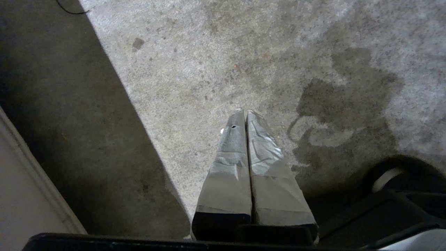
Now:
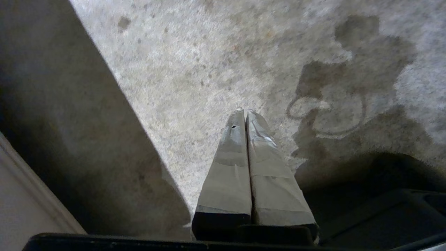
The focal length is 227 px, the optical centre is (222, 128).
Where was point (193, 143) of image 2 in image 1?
[196, 153]
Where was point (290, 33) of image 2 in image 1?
[284, 54]
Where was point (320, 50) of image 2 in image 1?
[312, 69]
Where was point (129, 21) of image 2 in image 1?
[142, 42]
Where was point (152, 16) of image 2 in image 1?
[163, 38]
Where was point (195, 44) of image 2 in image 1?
[200, 63]
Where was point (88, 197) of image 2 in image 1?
[92, 207]
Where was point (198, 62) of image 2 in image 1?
[202, 78]
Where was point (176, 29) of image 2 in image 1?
[184, 50]
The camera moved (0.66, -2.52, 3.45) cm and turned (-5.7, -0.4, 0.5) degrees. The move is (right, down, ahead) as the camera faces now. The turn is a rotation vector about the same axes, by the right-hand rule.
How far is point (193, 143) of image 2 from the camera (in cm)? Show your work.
Match in image 1: (196, 153)
Lens distortion: small
Corrected for the turn = (196, 153) rotated by (5.7, 0.4, -0.5) degrees = (198, 131)
Shift in y = 131 - 143 = -12 px
Pixels from centre = 131 - 128 = 3 px
Depth = (focal length × move down - pixels from centre × move ahead) / shift = (227 × (-2.52) - 3 × 3.45) / (-12) = (-572.04 - 10.35) / (-12) = -582.39 / (-12) = 48.5 cm
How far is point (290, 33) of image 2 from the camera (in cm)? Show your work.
Match in image 1: (284, 54)
Lens distortion: small
Corrected for the turn = (284, 54) rotated by (5.7, 0.4, -0.5) degrees = (287, 27)
Shift in y = 27 - 33 = -6 px, too small to triangulate
Depth by eye ≈ 38.7 cm
